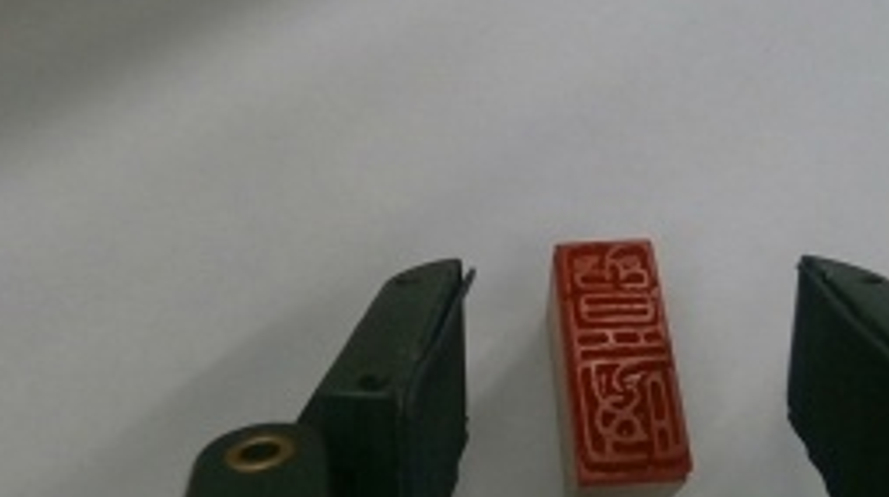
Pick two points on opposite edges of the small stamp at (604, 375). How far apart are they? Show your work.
True size: about 1.6 cm
Edge pixels: (562, 379), (674, 371)
Size in pixels = sqrt((674 - 562)^2 + (379 - 371)^2) = 112 px
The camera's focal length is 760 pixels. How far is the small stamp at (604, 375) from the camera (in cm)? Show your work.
Depth = focal length * true size / size in pixels = 760 * 1.6 / 112 = 10.9 cm
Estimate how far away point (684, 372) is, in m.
0.128
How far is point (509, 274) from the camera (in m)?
0.133
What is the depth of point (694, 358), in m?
0.130
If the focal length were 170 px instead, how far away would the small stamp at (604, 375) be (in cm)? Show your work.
Depth = focal length * true size / size in pixels = 170 * 1.6 / 112 = 2.4 cm
